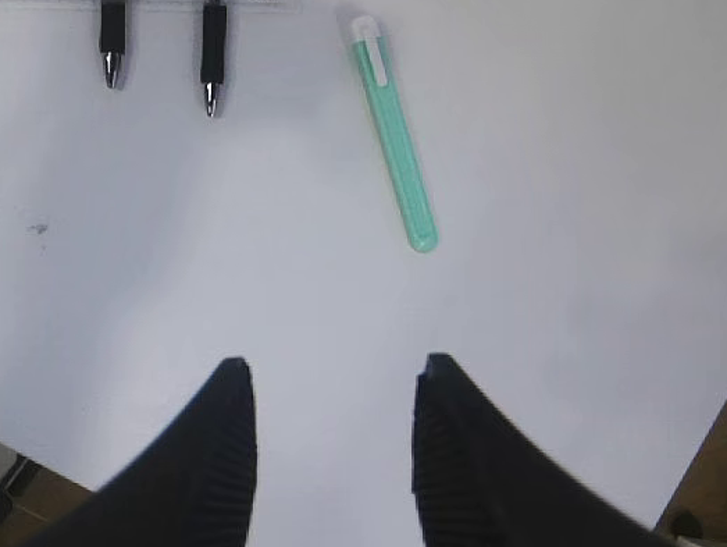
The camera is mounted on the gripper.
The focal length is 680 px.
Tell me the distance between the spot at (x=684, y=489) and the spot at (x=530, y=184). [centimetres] About 108.2 cm
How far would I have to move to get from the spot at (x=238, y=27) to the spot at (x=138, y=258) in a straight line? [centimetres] About 12.7 cm
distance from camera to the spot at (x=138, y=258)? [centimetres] About 33.6 cm
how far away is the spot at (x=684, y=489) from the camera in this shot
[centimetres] About 126.1 cm
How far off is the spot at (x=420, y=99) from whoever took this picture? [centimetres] About 36.6 cm
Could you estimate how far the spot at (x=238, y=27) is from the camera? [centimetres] About 33.8 cm
